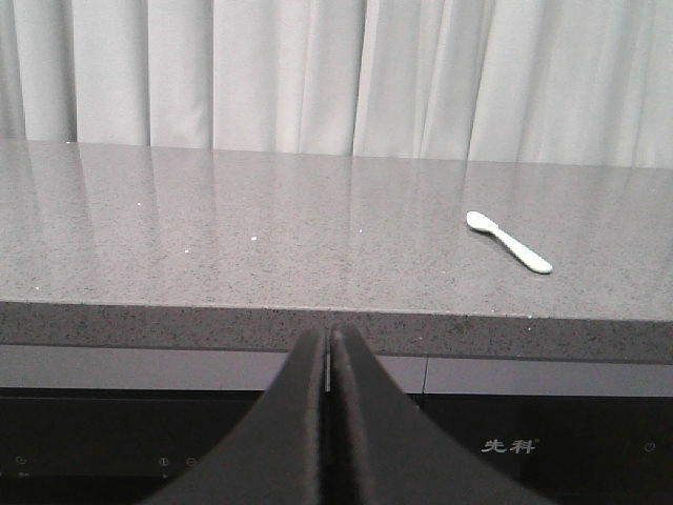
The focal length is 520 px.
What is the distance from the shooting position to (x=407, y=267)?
51.0 centimetres

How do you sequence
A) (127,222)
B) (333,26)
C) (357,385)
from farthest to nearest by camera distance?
1. (333,26)
2. (127,222)
3. (357,385)

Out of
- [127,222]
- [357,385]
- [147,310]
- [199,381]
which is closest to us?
[357,385]

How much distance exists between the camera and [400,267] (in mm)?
510

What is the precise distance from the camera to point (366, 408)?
8.3 cm

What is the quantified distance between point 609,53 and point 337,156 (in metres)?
0.541

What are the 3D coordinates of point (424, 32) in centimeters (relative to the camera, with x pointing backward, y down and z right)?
(-97.2, -36.8, 18.5)

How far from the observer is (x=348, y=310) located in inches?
16.76

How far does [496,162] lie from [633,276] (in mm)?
544

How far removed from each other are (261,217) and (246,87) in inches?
17.05

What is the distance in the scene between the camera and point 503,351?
440 mm

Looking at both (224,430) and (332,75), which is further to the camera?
(332,75)

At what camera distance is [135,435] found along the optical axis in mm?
470

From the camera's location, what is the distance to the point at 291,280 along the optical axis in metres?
0.471

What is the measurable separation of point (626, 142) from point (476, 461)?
1.151 m

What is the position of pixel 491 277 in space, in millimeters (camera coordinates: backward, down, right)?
(-499, 43, 159)

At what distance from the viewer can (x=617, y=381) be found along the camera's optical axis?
467mm

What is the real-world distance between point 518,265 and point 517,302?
0.087 meters

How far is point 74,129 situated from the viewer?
102.7 cm

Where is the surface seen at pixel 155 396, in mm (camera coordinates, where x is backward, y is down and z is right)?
(-458, 143, -146)

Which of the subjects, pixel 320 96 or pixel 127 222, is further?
pixel 320 96

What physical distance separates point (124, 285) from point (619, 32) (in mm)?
975

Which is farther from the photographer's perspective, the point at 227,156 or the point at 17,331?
the point at 227,156
